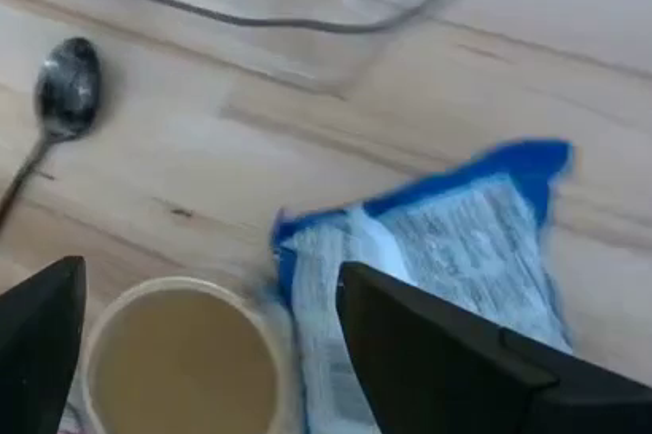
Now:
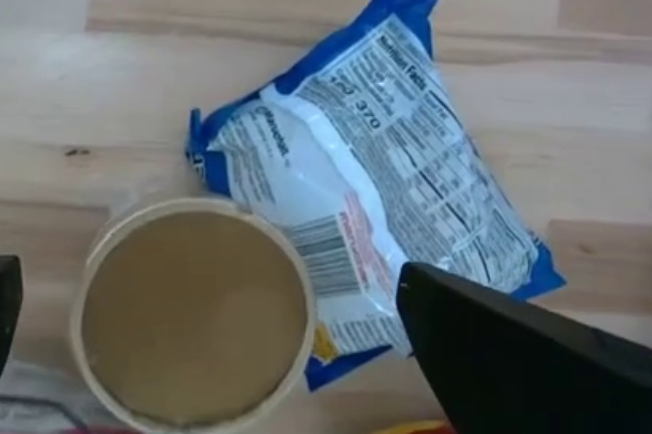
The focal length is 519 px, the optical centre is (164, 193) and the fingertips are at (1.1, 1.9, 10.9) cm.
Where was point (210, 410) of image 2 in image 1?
out of view
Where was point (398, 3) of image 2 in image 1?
[517, 164]
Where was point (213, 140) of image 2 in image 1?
[289, 239]
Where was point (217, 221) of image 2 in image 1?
[223, 310]
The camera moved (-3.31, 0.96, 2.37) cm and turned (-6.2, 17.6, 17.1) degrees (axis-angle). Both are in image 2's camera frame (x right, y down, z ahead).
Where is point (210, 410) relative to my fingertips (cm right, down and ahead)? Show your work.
In image 1: out of view, so can't triangulate
Depth by eye ≈ 12.4 cm
Right of the camera = (x − centre x) × depth / focal length = (210 − 164) × 12.4 / 519 = 1.1 cm
Down from the camera = (y − centre y) × depth / focal length = (410 − 193) × 12.4 / 519 = 5.2 cm
Offset = (right, down, depth) − fingertips = (1.1, 5.2, 12.4) − (1.1, 1.9, 10.9) = (0.0, 3.3, 1.5) cm
Between the fingers? no
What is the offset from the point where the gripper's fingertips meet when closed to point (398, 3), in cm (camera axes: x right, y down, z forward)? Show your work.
In image 1: (517, 164)
Lens distortion: small
With the camera's turn undone = (517, 164) rotated by (6.2, -17.6, -17.1) degrees = (297, 46)
Disparity in x = 297 − 398 = -101 px
Pixels from centre = 297 − 164 = 133 px
Depth = (focal length × move right − pixels from centre × move ahead) / disparity = (519 × (-3.31) − 133 × 2.37) / (-101) = (-1717.89 − 315.21) / (-101) = -2033.1 / (-101) = 20.1 cm
Right of the camera = (x − centre x) × depth / focal length = (398 − 164) × 20.1 / 519 = 9.1 cm
Down from the camera = (y − centre y) × depth / focal length = (3 − 193) × 20.1 / 519 = -7.4 cm
Offset = (right, down, depth) − fingertips = (9.1, -7.4, 20.1) − (1.1, 1.9, 10.9) = (8.0, -9.3, 9.2) cm
Between the fingers? no
